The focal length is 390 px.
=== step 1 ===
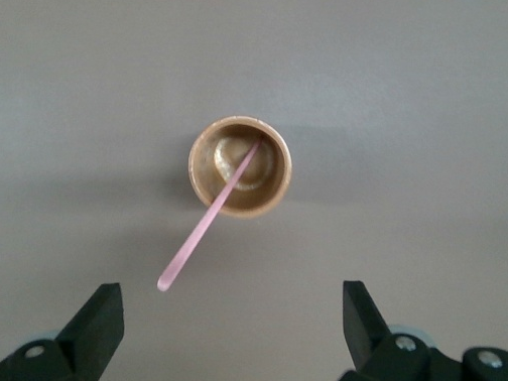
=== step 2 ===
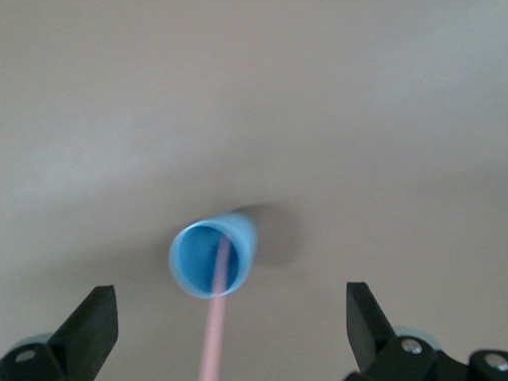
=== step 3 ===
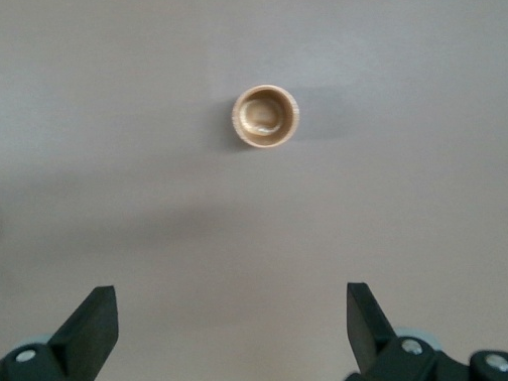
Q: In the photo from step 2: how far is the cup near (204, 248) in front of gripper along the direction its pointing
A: ~0.289 m
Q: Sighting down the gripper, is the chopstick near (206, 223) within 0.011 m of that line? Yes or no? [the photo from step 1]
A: no
